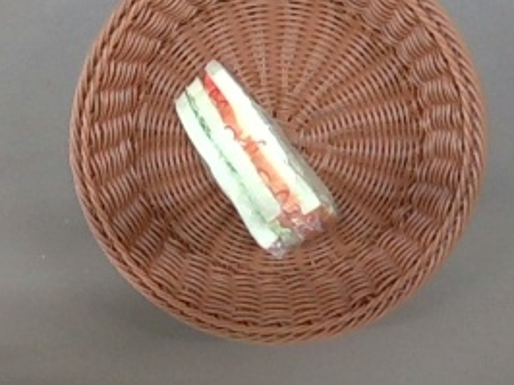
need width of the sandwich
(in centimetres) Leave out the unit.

5.2

